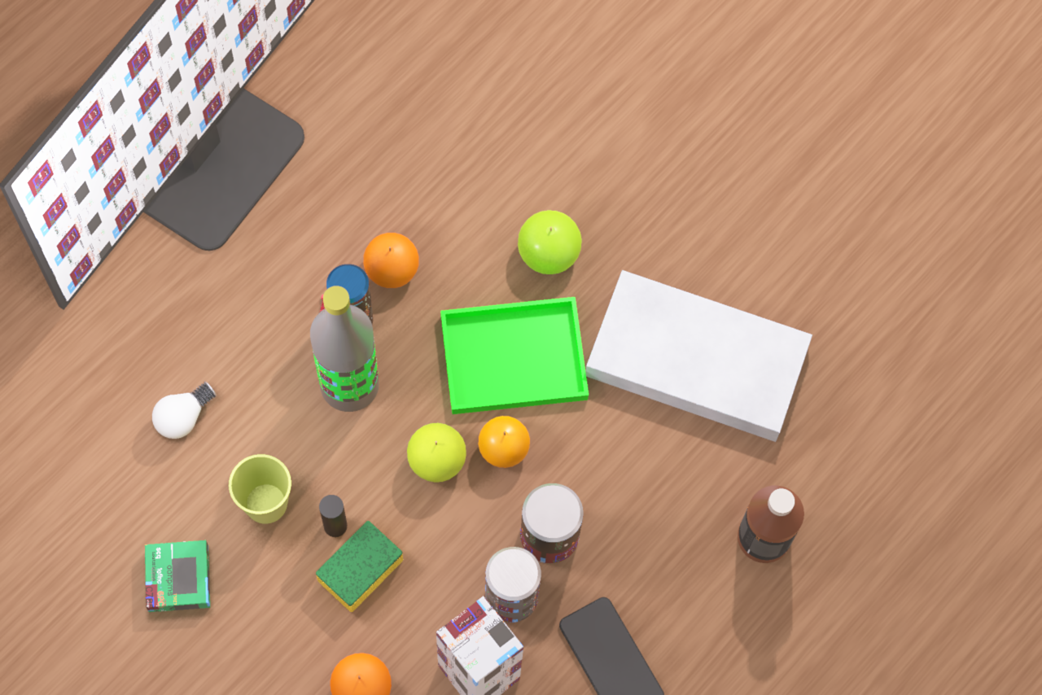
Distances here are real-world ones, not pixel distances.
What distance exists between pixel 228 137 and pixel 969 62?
1015 millimetres

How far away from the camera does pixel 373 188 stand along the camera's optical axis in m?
2.860

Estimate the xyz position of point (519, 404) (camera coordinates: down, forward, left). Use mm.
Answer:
(73, 2748, 2)

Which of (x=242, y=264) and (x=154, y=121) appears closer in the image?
(x=154, y=121)

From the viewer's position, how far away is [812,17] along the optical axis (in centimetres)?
296.4

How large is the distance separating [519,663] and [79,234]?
0.740 meters

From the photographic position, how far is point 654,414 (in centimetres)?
275.9

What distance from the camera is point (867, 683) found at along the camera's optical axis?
8.676 feet

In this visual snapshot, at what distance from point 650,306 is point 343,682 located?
2.048 ft

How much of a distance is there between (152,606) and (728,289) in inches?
33.28

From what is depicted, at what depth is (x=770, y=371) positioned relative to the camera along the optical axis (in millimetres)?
2741

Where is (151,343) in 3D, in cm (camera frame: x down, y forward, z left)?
(-0.5, 277.6, 47.7)

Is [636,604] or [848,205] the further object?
[848,205]

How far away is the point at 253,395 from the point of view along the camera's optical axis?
108.46 inches

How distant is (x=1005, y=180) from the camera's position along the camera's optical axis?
2885 millimetres

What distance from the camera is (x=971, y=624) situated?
8.770 feet

